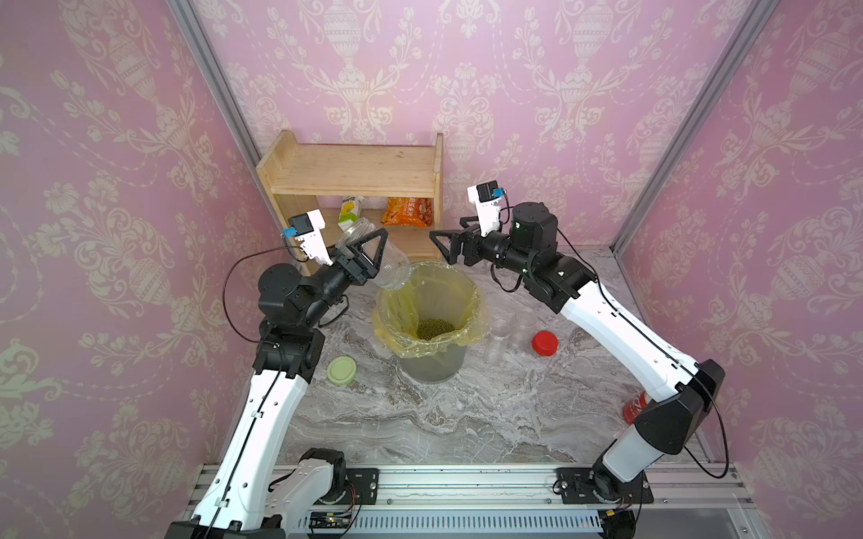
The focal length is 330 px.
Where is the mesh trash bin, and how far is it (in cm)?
(441, 365), 82.1 cm
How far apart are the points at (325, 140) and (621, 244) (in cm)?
106.1
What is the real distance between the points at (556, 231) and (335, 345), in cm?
72.5
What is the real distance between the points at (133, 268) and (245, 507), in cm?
49.6
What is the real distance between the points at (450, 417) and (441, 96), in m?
0.822
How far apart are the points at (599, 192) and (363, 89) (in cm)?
77.4
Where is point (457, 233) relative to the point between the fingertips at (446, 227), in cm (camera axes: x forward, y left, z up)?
-10.1, -1.8, -2.8
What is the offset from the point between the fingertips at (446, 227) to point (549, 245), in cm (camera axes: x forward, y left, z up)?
-15.2, -16.1, -5.3
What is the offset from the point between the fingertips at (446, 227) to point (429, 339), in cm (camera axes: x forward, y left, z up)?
0.6, 3.4, -23.0
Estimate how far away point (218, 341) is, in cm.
83.7
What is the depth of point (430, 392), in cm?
89.4
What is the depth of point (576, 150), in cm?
96.6
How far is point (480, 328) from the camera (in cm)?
73.9
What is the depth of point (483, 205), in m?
0.591
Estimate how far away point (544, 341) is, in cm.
96.4
